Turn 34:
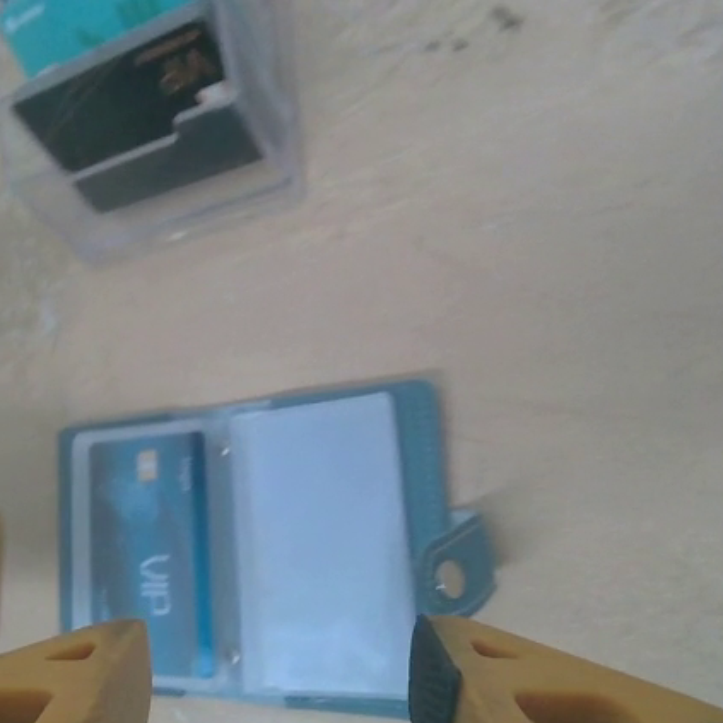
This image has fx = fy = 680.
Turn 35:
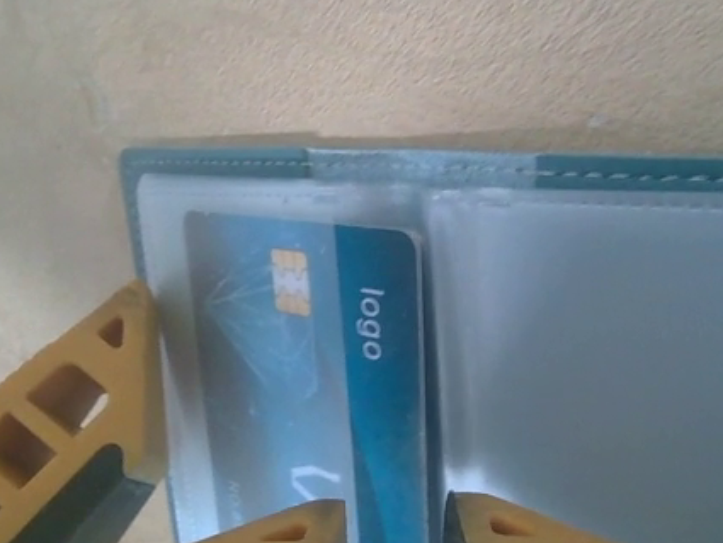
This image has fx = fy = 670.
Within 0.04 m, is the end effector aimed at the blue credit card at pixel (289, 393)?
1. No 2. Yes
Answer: 2
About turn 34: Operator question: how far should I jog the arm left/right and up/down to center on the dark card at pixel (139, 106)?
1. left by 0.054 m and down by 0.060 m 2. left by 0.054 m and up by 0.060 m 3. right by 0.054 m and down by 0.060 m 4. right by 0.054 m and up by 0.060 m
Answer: 2
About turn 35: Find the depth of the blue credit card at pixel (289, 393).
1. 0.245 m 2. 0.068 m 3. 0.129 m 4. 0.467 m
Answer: 3
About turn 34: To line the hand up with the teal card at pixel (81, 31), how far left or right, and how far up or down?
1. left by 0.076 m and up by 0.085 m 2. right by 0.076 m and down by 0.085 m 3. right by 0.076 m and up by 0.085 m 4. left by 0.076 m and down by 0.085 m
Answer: 1
